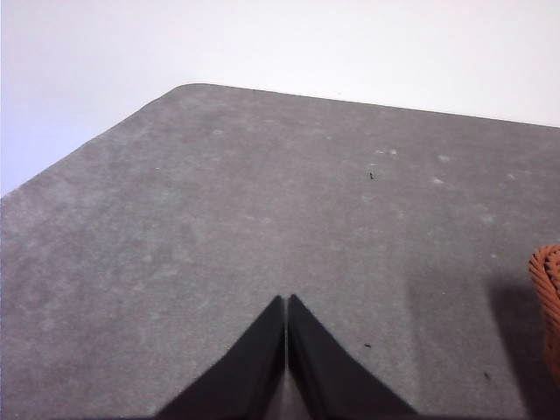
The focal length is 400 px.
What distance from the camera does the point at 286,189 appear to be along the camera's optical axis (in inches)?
17.02

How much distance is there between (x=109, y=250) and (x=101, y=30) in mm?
562

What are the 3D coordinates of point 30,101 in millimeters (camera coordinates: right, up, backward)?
(-528, 220, -808)

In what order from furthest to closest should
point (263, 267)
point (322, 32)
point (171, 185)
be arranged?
point (322, 32) → point (171, 185) → point (263, 267)

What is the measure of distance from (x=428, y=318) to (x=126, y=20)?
2.290 ft

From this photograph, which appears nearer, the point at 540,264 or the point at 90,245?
the point at 540,264

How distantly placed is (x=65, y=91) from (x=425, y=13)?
680 mm

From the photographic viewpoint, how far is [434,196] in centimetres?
44.4

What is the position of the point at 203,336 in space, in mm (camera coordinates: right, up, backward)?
(-57, -83, -260)

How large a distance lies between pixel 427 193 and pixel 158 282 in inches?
11.92

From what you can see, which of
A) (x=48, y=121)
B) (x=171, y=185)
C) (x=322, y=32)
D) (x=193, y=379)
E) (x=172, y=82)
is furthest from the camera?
(x=48, y=121)

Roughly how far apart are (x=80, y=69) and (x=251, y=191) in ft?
1.811

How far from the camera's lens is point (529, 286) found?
326mm

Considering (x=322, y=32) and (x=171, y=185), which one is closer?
(x=171, y=185)

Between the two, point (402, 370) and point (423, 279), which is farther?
point (423, 279)

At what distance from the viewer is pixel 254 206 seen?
399 mm

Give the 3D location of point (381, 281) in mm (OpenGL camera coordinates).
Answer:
(72, -58, -319)

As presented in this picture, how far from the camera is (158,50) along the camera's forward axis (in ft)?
2.362

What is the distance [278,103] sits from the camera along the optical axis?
2.240 feet

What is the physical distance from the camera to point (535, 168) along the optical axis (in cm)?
52.7

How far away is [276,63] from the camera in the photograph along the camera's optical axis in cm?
70.0

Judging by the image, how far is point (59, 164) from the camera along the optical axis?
434mm

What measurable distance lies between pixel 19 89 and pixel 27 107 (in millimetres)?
36
